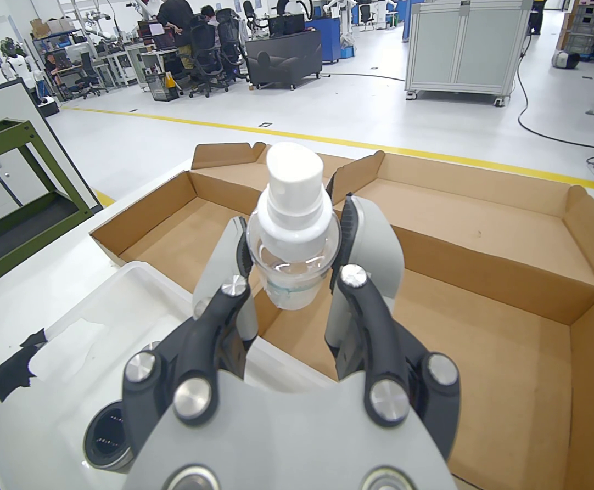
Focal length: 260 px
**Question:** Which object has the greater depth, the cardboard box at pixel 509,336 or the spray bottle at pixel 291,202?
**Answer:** the cardboard box

